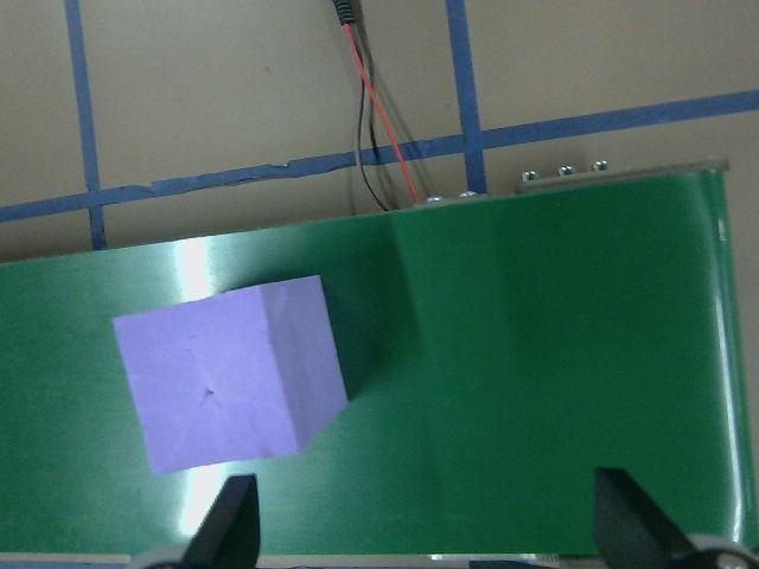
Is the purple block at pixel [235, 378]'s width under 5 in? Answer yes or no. yes
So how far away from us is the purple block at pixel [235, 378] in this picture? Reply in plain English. The purple block at pixel [235, 378] appears at a camera distance of 7.5 in.
